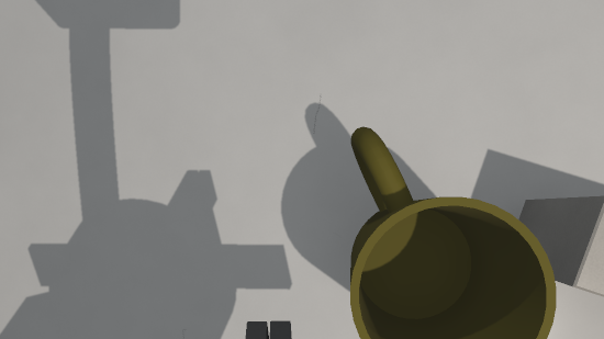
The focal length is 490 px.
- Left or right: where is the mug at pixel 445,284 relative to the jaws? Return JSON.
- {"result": "right"}
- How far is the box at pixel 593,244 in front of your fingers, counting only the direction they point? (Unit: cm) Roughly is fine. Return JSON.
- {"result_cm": 5}
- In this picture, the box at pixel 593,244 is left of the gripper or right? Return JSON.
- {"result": "right"}
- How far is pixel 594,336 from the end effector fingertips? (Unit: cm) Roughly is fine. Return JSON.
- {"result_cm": 21}
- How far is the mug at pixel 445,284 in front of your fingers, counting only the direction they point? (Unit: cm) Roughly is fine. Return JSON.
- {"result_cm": 10}
